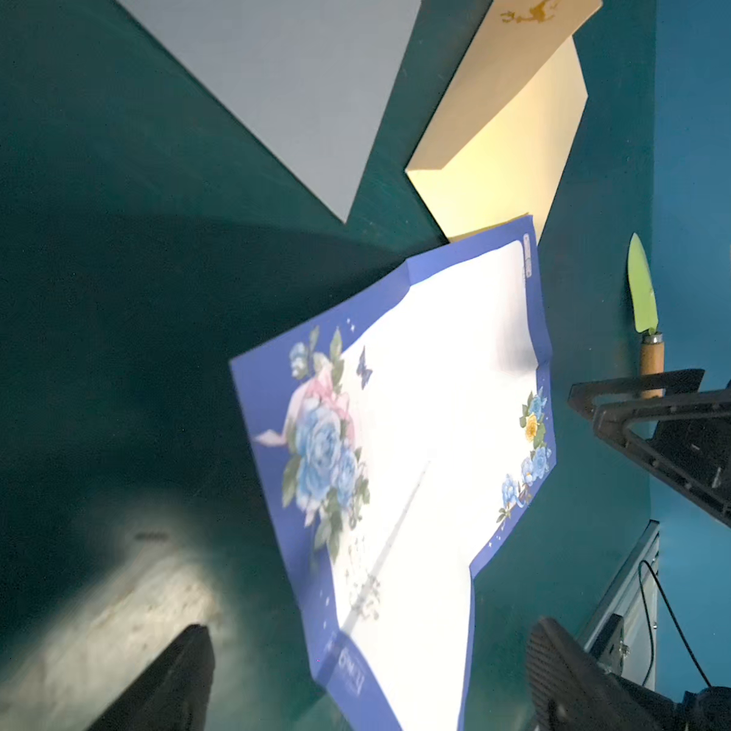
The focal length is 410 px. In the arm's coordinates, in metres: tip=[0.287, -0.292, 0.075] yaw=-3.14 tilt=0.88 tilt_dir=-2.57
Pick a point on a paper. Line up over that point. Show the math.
Paper: at (396, 407)
Going straight down, the gripper lands at: (242, 547)
Error right in the picture ≈ 0.071 m
Error up in the picture ≈ 0.041 m
Picture right, in the arm's axes = (cos(yaw), sin(yaw)) = (cos(-3.14), sin(-3.14)) = (-1.000, -0.002)
Picture up, in the arm's axes = (-sin(yaw), cos(yaw)) = (0.002, -1.000)
Move = error right · picture right + error up · picture up = 0.071 · (-1.000, -0.002) + 0.041 · (0.002, -1.000) = (-0.071, -0.041) m
Goal = tip + move = (0.287, -0.292) + (-0.071, -0.041) = (0.216, -0.333) m
Length of the move = √((-0.071)² + (-0.041)²) = 0.082 m
Lined up before the move (within 0.02 m)? 0.082 ≥ 0.02, so no
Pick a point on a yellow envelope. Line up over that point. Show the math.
Yellow envelope: at (485, 165)
Going straight down, the gripper lands at: (242, 547)
Error right in the picture ≈ 0.139 m
Error up in the picture ≈ 0.161 m
Picture right, in the arm's axes = (cos(yaw), sin(yaw)) = (cos(-3.14), sin(-3.14)) = (-1.000, -0.002)
Picture up, in the arm's axes = (-sin(yaw), cos(yaw)) = (0.002, -1.000)
Move = error right · picture right + error up · picture up = 0.139 · (-1.000, -0.002) + 0.161 · (0.002, -1.000) = (-0.139, -0.161) m
Goal = tip + move = (0.287, -0.292) + (-0.139, -0.161) = (0.148, -0.453) m
Length of the move = √((-0.139)² + (-0.161)²) = 0.213 m
Lined up before the move (within 0.02 m)? 0.213 ≥ 0.02, so no
